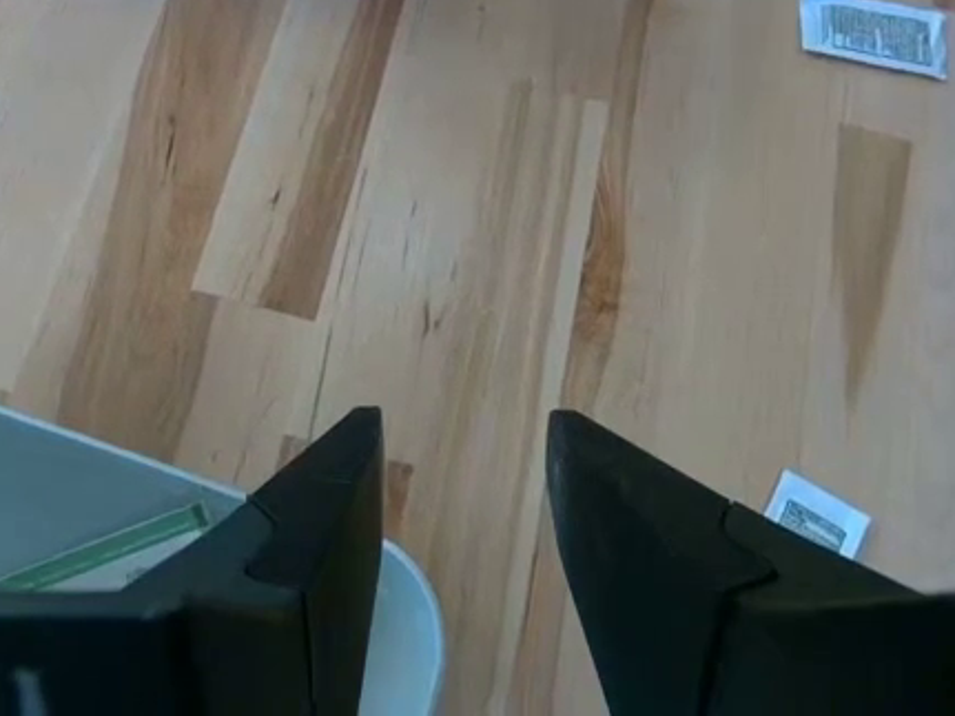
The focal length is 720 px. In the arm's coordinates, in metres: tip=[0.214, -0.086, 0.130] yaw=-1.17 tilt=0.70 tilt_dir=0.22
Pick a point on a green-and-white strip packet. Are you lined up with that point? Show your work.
Green-and-white strip packet: at (98, 568)
Where the gripper would land if it went straight down: (382, 516)
Offset right in the picture ≈ -0.086 m
Offset up in the picture ≈ -0.017 m
Picture right, in the arm's axes = (cos(yaw), sin(yaw)) = (cos(-1.17), sin(-1.17)) = (0.390, -0.921)
Picture up, in the arm's axes = (-sin(yaw), cos(yaw)) = (0.921, 0.390)
Move = offset right × picture right + offset up × picture up = -0.086 × (0.390, -0.921) + (-0.017) × (0.921, 0.390) = (-0.049, 0.073) m
Goal = tip + move = (0.214, -0.086) + (-0.049, 0.073) = (0.165, -0.013) m
Length of the move = √((-0.049)² + 0.073²) = 0.088 m
Lined up (within 0.02 m)? 0.088 ≥ 0.02, so no
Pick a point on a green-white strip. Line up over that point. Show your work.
Green-white strip: at (131, 539)
Where the gripper would land if it went straight down: (382, 516)
Offset right in the picture ≈ -0.077 m
Offset up in the picture ≈ -0.008 m
Picture right, in the arm's axes = (cos(yaw), sin(yaw)) = (cos(-1.17), sin(-1.17)) = (0.390, -0.921)
Picture up, in the arm's axes = (-sin(yaw), cos(yaw)) = (0.921, 0.390)
Move = offset right × picture right + offset up × picture up = -0.077 × (0.390, -0.921) + (-0.008) × (0.921, 0.390) = (-0.037, 0.068) m
Goal = tip + move = (0.214, -0.086) + (-0.037, 0.068) = (0.177, -0.018) m
Length of the move = √((-0.037)² + 0.068²) = 0.077 m
Lined up before moving (within 0.02 m)? 0.077 ≥ 0.02, so no
